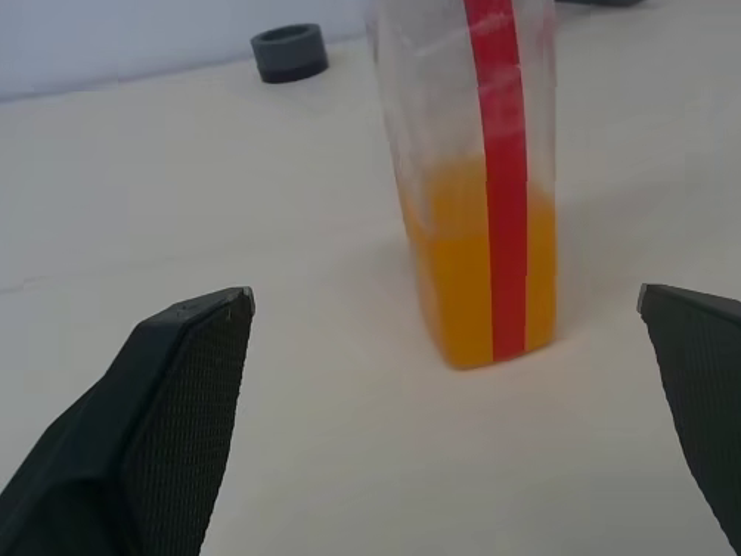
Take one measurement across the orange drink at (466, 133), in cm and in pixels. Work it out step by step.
Real size ≈ 4.8 cm
Edges: (388, 136), (553, 130)
Size in pixels = √((553 - 388)² + (136 - 130)²) = 165 px
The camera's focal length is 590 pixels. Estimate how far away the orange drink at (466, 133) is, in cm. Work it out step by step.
Depth = focal length × real size / size in pixels = 590 × 4.8 / 165 = 17.2 cm
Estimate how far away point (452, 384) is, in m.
0.213
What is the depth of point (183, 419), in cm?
7.1
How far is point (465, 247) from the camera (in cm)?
18.2
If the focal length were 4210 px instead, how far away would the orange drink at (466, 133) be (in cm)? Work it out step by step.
Depth = focal length × real size / size in pixels = 4210 × 4.8 / 165 = 122.5 cm
